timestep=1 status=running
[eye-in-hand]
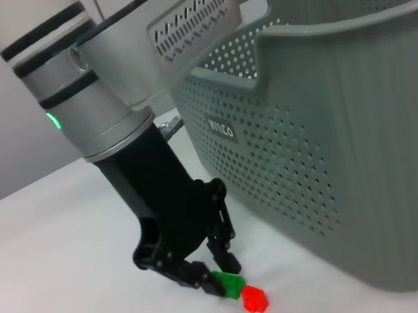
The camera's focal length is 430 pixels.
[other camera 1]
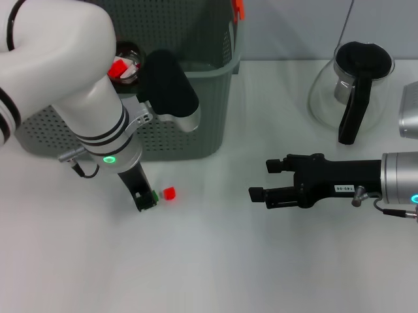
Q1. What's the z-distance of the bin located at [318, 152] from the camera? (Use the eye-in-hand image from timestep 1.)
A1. 26.5 cm.

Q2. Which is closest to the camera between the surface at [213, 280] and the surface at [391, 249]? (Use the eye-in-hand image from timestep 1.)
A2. The surface at [391, 249].

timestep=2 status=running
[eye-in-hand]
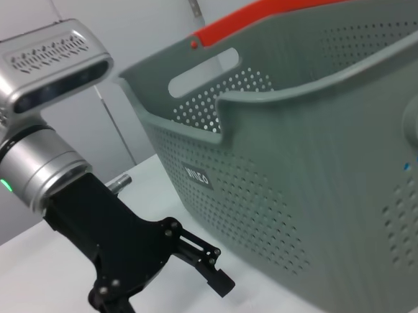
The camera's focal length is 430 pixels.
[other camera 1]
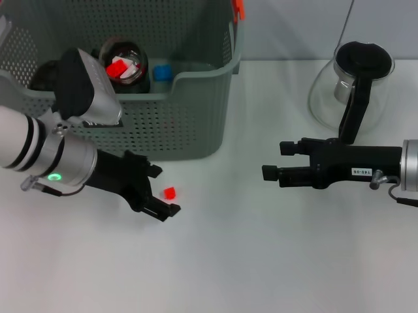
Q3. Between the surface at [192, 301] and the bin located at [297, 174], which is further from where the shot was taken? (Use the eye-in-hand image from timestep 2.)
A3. The surface at [192, 301].

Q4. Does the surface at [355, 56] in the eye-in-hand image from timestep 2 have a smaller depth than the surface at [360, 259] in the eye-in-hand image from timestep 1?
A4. No.

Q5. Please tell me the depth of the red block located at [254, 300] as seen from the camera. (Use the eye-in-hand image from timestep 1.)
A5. 32.4 cm.

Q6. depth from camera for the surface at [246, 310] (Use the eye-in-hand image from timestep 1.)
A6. 33.3 cm.

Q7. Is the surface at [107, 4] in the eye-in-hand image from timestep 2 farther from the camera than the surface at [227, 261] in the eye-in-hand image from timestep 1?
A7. Yes.

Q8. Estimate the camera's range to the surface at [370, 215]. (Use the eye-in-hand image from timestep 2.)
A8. 26.6 cm.

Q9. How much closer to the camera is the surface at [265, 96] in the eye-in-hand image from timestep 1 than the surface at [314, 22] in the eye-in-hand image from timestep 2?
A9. 25.3 cm.

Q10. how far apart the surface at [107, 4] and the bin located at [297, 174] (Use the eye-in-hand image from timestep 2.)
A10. 63.0 cm.

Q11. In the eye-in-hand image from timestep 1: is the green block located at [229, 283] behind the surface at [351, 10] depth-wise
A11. No.

